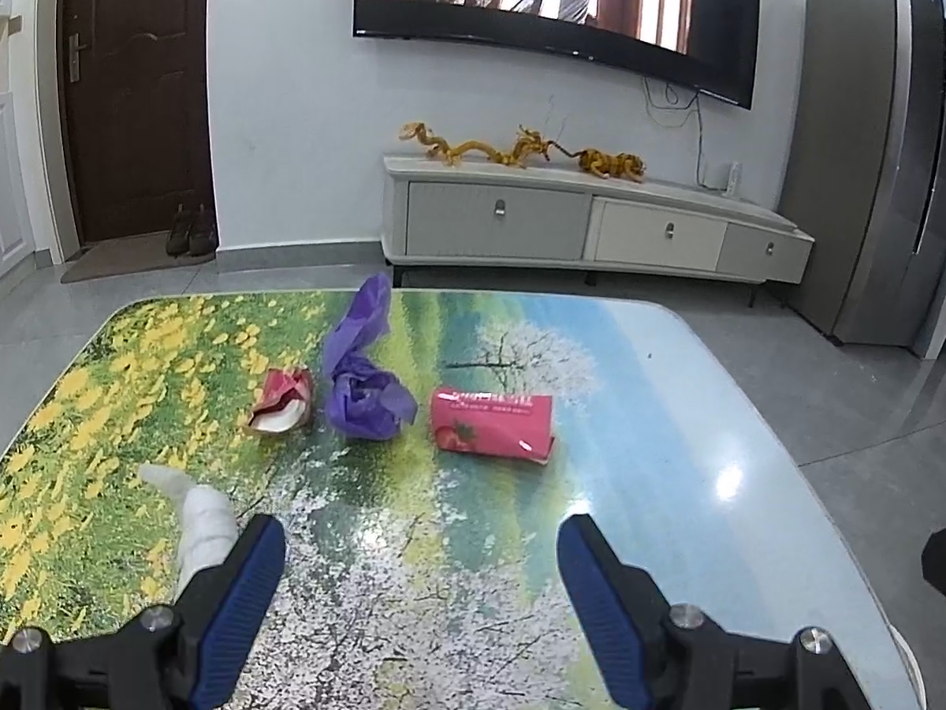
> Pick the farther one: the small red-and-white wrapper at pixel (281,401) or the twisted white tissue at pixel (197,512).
The small red-and-white wrapper
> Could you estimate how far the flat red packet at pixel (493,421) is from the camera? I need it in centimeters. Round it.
27 cm
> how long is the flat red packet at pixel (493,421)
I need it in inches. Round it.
3 in
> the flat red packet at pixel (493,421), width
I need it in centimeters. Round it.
4 cm
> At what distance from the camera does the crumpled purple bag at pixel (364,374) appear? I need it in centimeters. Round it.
27 cm
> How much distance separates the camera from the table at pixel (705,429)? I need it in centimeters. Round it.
31 cm
